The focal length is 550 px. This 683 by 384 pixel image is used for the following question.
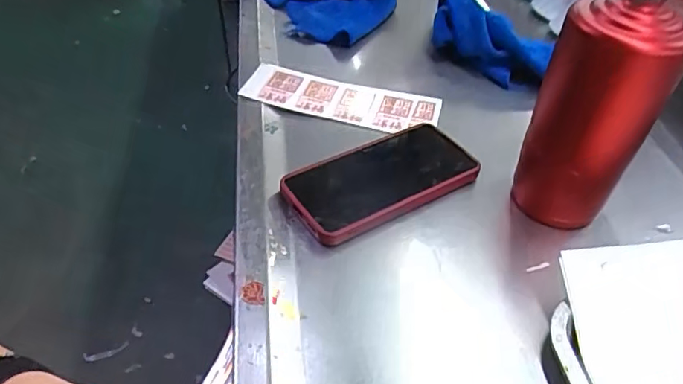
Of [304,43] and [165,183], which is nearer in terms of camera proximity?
[304,43]

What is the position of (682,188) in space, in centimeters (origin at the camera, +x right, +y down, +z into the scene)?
(36.9, -0.4, 59.9)

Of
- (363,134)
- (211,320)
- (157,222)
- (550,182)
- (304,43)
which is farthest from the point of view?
(157,222)

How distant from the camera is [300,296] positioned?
0.40m

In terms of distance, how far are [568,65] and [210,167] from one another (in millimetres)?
1176

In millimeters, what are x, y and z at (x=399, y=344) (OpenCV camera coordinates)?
(39, 103, 374)

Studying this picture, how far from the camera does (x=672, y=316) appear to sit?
0.38 metres

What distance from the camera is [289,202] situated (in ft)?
1.49

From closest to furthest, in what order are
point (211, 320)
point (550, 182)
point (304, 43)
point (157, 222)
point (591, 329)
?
point (591, 329)
point (550, 182)
point (304, 43)
point (211, 320)
point (157, 222)

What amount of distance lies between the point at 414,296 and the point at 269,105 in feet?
0.88

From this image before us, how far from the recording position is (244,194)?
0.47m

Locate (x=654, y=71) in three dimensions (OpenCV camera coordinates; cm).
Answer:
(21.1, -8.2, 37.4)

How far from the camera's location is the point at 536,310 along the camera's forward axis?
404 millimetres

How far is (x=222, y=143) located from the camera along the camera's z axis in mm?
1473

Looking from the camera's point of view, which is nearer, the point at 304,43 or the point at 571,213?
the point at 571,213

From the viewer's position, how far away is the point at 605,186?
0.45m

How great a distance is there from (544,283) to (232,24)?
1473 millimetres

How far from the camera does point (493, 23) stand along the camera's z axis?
25.61 inches

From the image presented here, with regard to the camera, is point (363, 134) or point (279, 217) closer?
point (279, 217)

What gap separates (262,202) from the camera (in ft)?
1.52

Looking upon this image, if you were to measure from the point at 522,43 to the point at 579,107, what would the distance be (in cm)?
26.2

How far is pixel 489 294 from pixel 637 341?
100 millimetres

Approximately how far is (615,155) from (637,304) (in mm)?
113
